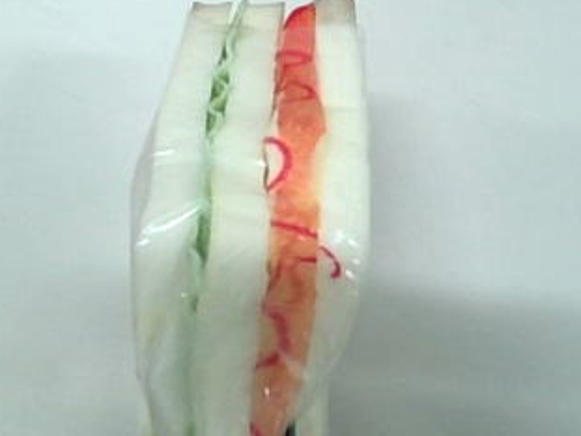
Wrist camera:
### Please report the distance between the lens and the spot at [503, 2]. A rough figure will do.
About 288 millimeters.

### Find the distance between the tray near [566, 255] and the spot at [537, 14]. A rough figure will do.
About 100 millimeters.

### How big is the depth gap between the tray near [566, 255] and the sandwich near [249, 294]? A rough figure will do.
About 170 millimeters.

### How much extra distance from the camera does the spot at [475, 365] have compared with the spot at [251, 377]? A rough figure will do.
About 175 millimeters.

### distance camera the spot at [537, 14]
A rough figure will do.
About 290 millimeters.

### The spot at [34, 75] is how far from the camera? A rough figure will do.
About 280 millimeters.

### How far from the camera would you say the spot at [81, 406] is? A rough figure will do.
About 295 millimeters.

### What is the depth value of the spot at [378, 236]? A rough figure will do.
About 295 millimeters.

